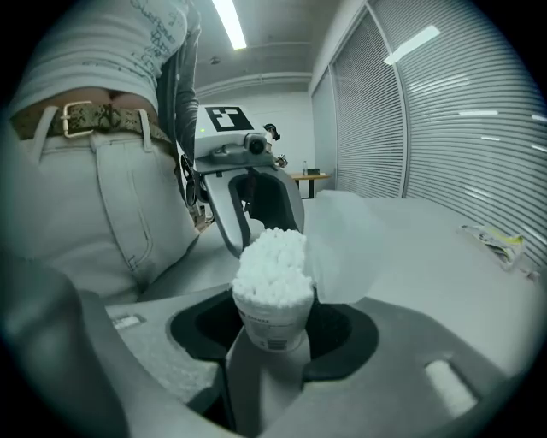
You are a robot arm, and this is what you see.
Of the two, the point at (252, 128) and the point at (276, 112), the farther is the point at (276, 112).
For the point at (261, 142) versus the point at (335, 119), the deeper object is the point at (335, 119).
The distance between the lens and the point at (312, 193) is 6.0 ft.
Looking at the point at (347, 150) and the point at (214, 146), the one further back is the point at (347, 150).
